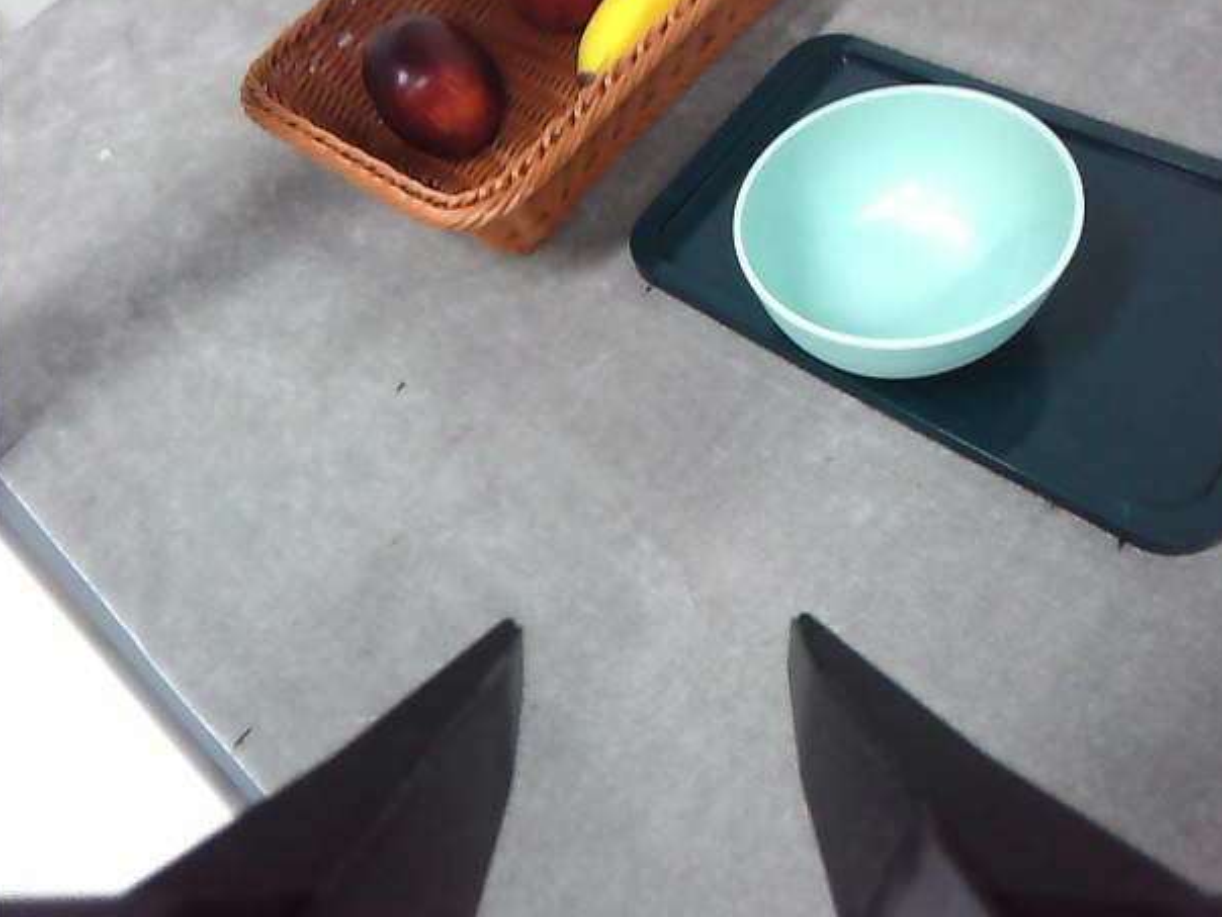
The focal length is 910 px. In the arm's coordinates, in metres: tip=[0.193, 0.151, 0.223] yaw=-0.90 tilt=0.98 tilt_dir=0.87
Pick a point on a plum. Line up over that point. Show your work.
Plum: pixel (435, 81)
Going straight down, the gripper lands at: (822, 864)
Offset right in the picture ≈ -0.141 m
Offset up in the picture ≈ 0.326 m
Picture right, in the arm's axes = (cos(yaw), sin(yaw)) = (cos(-0.90), sin(-0.90)) = (0.622, -0.783)
Picture up, in the arm's axes = (-sin(yaw), cos(yaw)) = (0.783, 0.622)
Move = offset right * picture right + offset up * picture up = -0.141 * (0.622, -0.783) + 0.326 * (0.783, 0.622) = (0.168, 0.313) m
New position = tip + move = (0.193, 0.151) + (0.168, 0.313) = (0.361, 0.464) m
Length of the move = sqrt(0.168^2 + 0.313^2) = 0.355 m
Lined up before the move (within 0.02 m)? 0.355 >= 0.02, so no
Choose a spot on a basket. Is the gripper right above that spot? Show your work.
Basket: pixel (496, 197)
Going straight down, the gripper lands at: (822, 864)
Offset right in the picture ≈ -0.101 m
Offset up in the picture ≈ 0.238 m
Picture right, in the arm's axes = (cos(yaw), sin(yaw)) = (cos(-0.90), sin(-0.90)) = (0.622, -0.783)
Picture up, in the arm's axes = (-sin(yaw), cos(yaw)) = (0.783, 0.622)
Move = offset right * picture right + offset up * picture up = -0.101 * (0.622, -0.783) + 0.238 * (0.783, 0.622) = (0.124, 0.227) m
New position = tip + move = (0.193, 0.151) + (0.124, 0.227) = (0.317, 0.378) m
Length of the move = sqrt(0.124^2 + 0.227^2) = 0.259 m
Lined up (within 0.02 m)? 0.259 >= 0.02, so no
